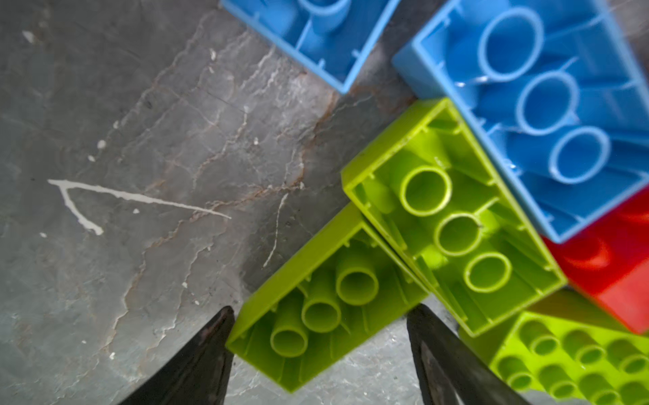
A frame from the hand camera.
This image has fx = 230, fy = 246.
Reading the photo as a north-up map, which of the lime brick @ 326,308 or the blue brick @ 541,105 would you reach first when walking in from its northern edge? the blue brick
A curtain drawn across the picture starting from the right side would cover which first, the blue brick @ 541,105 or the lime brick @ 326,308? the blue brick
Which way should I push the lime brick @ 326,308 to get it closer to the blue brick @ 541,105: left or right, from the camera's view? right
